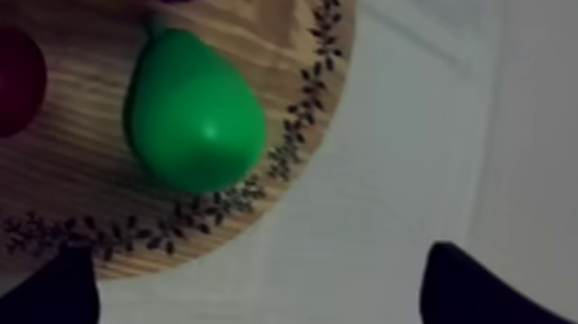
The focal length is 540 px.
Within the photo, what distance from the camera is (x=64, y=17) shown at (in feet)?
0.77

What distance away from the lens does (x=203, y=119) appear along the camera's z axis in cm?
23.2

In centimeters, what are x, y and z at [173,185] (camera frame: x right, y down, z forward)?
(-5.5, 1.1, 25.0)

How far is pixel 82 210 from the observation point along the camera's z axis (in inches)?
9.71

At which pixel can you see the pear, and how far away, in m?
(193,115), 0.231 m

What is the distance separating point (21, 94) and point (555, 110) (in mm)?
410

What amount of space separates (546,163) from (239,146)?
0.31m

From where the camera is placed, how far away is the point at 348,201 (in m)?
0.37

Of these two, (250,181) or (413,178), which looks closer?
(250,181)

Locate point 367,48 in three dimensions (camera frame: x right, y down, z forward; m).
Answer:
(0.053, -0.077, 0.357)

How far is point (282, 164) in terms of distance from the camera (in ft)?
1.02

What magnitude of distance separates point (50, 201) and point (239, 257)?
12.3 cm

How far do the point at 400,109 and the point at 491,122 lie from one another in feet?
0.41

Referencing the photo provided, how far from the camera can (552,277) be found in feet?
1.32

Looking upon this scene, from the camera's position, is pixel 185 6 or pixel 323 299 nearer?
pixel 185 6

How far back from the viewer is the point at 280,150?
31.0 cm

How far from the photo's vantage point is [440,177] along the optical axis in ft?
1.39

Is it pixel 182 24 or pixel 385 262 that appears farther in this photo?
pixel 385 262
